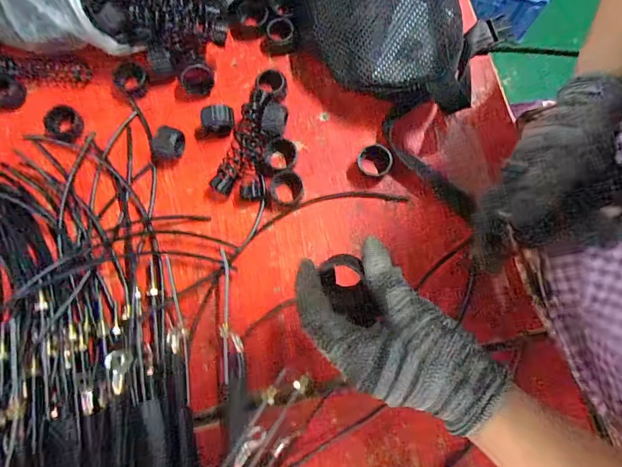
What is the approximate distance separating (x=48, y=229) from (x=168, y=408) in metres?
0.200

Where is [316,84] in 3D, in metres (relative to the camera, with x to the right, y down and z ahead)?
(0.005, -0.151, 0.413)

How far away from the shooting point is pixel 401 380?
226 millimetres

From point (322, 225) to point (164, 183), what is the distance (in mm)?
157

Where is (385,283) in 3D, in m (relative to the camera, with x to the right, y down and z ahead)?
(0.046, 0.031, 0.251)

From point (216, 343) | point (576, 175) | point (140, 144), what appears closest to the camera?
point (576, 175)

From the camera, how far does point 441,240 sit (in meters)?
0.373

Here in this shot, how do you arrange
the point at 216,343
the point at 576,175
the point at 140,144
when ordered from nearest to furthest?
1. the point at 576,175
2. the point at 216,343
3. the point at 140,144

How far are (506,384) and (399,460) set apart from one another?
0.154 m

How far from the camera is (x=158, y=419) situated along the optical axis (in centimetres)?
33.7

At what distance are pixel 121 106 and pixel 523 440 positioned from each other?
433 mm

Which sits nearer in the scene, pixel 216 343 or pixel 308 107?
pixel 216 343

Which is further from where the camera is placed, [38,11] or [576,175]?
[38,11]

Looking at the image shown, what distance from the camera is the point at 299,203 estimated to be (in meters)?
0.387

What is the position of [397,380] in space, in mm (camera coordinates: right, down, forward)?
(48, 82, 227)

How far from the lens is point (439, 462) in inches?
13.04

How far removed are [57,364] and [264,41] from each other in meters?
0.353

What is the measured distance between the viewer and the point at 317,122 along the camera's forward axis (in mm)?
407

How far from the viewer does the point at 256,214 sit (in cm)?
38.7

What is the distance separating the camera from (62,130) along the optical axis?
40.1cm

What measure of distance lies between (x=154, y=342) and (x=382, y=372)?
0.696 ft

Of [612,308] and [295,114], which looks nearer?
[612,308]

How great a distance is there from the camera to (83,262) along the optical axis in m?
0.352
